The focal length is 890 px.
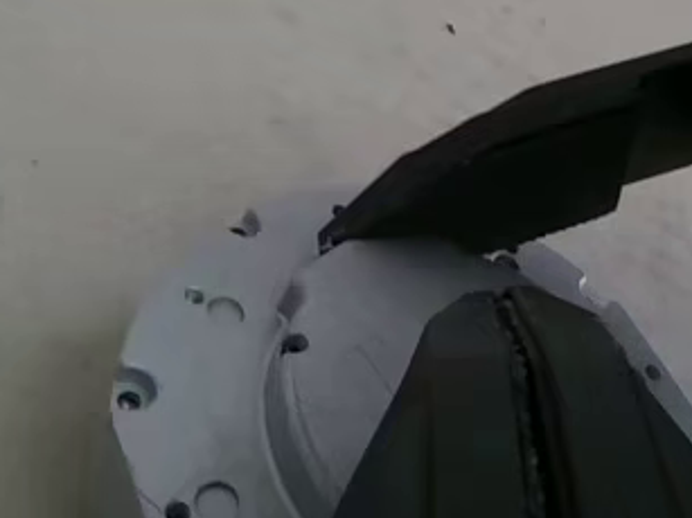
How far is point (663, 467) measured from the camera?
2.53 inches

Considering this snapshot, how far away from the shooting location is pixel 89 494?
0.412 ft

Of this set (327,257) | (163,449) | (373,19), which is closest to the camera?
(163,449)

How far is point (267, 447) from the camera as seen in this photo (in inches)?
4.17

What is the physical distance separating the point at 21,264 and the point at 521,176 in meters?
0.08

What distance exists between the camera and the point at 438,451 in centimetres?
6.6

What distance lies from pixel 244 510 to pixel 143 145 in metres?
0.09

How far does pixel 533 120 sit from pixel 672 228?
0.424 feet

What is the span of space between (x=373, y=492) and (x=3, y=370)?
0.271ft

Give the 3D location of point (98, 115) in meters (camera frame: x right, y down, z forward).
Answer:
(-0.047, -0.027, 0.171)

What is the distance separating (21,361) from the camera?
0.436ft

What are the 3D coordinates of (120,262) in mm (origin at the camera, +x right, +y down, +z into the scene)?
(-38, 1, 152)

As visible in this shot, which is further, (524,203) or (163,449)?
(524,203)

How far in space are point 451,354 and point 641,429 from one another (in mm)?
21

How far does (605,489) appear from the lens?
62 millimetres

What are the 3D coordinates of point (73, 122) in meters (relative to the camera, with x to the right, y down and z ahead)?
(-0.050, -0.025, 0.167)

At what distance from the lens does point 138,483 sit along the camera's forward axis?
9.9cm

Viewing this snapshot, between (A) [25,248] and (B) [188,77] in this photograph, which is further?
(B) [188,77]

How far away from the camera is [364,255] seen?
127mm

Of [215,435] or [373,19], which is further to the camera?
[373,19]

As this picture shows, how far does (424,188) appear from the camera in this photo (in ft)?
0.42

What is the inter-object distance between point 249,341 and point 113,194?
5.6 cm

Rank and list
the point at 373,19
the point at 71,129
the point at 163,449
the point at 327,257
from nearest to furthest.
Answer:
the point at 163,449 → the point at 327,257 → the point at 71,129 → the point at 373,19
